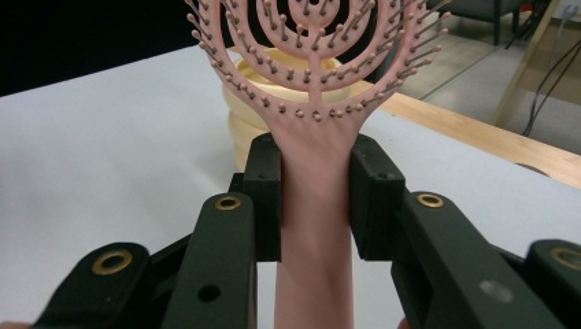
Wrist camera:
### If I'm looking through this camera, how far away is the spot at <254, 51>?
3.2 inches.

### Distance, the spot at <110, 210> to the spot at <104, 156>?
3.3 inches.

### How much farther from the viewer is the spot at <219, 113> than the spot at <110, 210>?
4.9 inches.

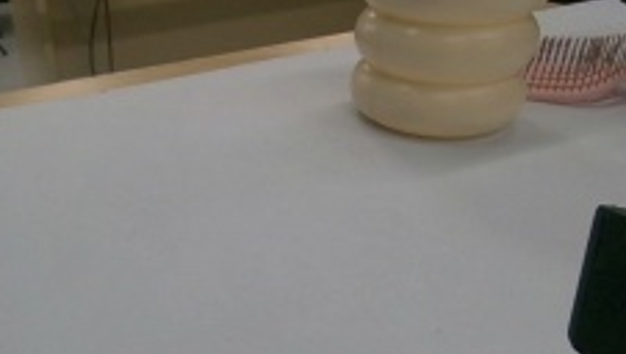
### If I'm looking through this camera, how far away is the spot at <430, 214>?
11.7 inches.

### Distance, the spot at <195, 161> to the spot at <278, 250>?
3.9 inches.

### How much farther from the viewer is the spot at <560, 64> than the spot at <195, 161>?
4.8 inches.

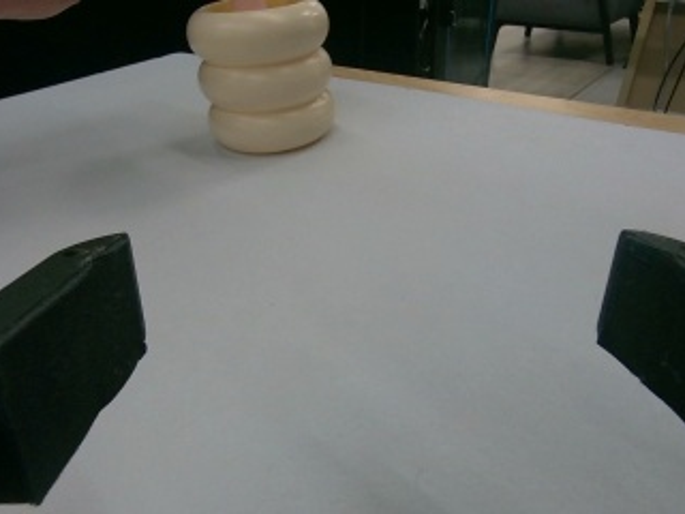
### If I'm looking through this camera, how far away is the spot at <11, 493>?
2.4 inches.

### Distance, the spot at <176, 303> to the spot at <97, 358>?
6.0 inches.

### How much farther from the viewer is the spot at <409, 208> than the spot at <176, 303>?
2.3 inches.

